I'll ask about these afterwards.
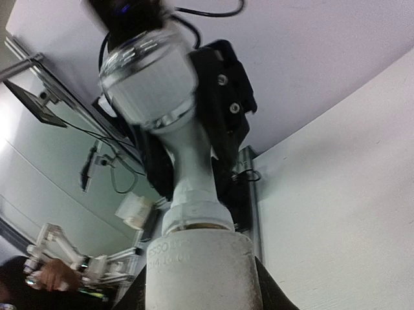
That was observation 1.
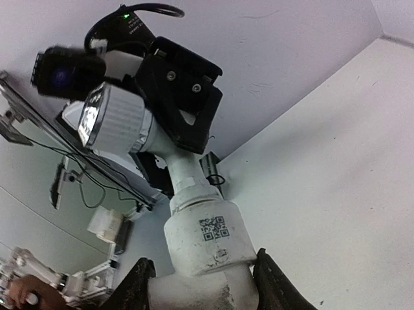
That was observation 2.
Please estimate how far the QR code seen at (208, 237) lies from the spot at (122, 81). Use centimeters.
13.8 centimetres
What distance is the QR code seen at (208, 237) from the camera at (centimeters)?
8.7 centimetres
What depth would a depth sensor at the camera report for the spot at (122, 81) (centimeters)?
16.5 centimetres
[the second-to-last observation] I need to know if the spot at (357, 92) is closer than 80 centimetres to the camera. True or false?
True
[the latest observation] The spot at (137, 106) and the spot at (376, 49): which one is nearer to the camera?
The spot at (137, 106)
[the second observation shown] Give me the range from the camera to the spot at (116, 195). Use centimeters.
83.6 centimetres
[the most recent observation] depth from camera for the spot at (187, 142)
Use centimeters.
11.7 centimetres
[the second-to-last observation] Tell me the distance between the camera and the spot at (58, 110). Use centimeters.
65.7 centimetres
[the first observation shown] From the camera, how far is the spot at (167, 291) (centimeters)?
5.4 centimetres
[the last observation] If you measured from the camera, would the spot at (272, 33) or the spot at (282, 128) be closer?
The spot at (272, 33)
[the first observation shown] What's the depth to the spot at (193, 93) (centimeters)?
9.3 centimetres
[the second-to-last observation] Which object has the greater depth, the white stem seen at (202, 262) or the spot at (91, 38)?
The spot at (91, 38)
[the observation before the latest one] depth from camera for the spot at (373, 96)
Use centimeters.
45.9 centimetres
